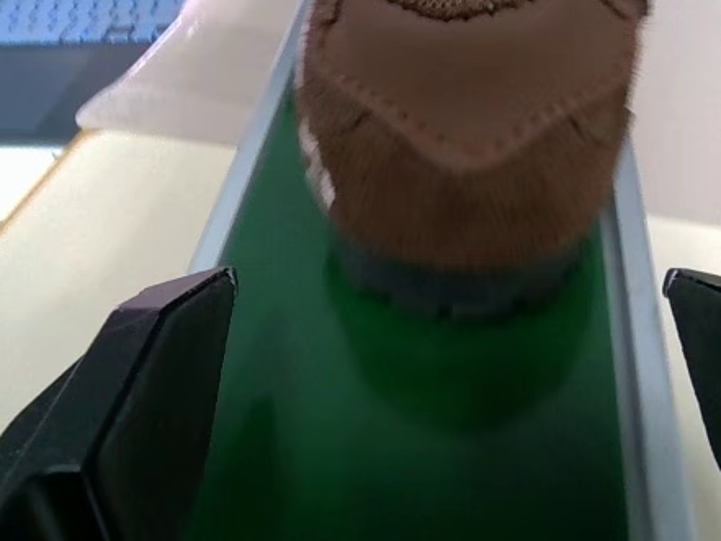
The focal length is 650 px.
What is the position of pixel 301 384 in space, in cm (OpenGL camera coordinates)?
(-1.0, -2.0, -11.3)

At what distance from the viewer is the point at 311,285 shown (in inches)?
5.00

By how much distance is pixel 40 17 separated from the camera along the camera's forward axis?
1.558 feet

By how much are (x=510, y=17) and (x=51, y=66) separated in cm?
41.4

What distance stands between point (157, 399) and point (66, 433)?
0.037 ft

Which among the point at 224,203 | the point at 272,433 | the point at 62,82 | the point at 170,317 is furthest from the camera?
the point at 62,82

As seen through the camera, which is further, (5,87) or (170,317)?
(5,87)

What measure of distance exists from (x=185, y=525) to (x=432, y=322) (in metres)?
0.056

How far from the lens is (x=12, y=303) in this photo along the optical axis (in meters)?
0.193

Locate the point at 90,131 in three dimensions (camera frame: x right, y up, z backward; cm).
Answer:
(-10.0, 5.2, -24.5)

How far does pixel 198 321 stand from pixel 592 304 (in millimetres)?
72

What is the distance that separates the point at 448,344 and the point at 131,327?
5.8 centimetres

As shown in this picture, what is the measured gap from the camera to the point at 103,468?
0.062m

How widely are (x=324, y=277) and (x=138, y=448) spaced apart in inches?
2.52

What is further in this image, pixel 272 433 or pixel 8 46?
pixel 8 46

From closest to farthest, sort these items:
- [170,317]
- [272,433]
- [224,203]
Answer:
1. [170,317]
2. [272,433]
3. [224,203]

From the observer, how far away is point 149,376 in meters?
0.071

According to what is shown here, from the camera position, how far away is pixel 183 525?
80 millimetres

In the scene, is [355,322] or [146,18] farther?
[146,18]

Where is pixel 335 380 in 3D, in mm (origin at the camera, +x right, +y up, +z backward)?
(-4, -19, -113)

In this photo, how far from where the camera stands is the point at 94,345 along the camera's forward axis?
0.243 ft

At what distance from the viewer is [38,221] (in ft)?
0.704

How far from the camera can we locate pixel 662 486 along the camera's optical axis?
0.102 m
